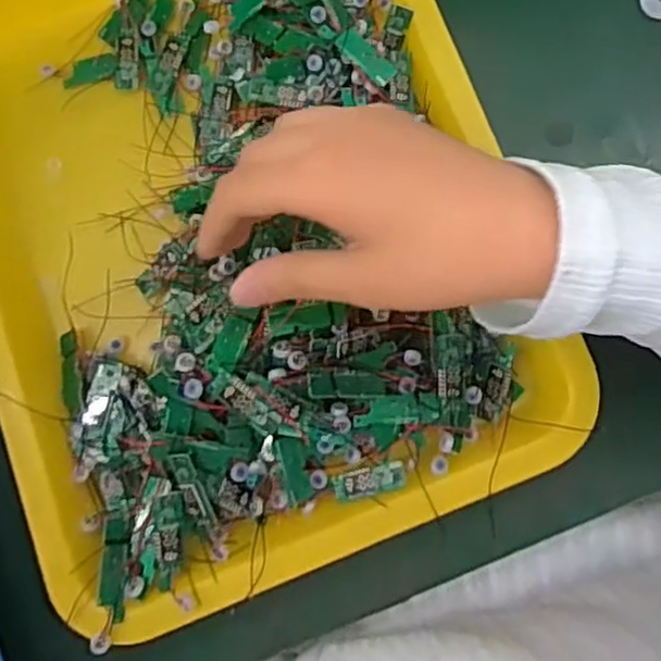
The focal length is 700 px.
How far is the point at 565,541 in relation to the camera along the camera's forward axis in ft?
1.284

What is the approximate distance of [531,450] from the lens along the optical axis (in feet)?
1.087

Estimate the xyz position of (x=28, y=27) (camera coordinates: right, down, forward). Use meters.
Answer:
(-0.159, -0.163, 0.356)

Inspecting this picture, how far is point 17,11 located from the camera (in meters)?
0.352

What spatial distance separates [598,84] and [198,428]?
0.268 m

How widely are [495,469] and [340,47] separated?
0.215m

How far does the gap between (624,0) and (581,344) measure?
19.2cm

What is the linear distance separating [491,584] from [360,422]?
0.401ft

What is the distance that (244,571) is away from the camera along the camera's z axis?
0.343 metres

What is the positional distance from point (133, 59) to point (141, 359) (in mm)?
158

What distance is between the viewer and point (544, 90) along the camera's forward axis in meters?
0.354

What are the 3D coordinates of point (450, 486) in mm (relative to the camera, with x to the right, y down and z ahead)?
(56, 65, 334)

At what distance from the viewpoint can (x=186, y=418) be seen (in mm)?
335

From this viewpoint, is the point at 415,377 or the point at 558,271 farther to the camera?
the point at 415,377

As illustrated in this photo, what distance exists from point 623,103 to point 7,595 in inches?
15.54

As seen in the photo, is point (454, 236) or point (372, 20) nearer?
point (454, 236)

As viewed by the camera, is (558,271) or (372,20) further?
(372,20)

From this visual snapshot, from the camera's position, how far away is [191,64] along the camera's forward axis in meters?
0.360

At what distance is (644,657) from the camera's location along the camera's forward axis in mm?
274

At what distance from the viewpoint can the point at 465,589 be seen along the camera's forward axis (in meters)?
0.388

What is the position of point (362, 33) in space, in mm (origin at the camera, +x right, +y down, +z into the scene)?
(17, -153, 332)
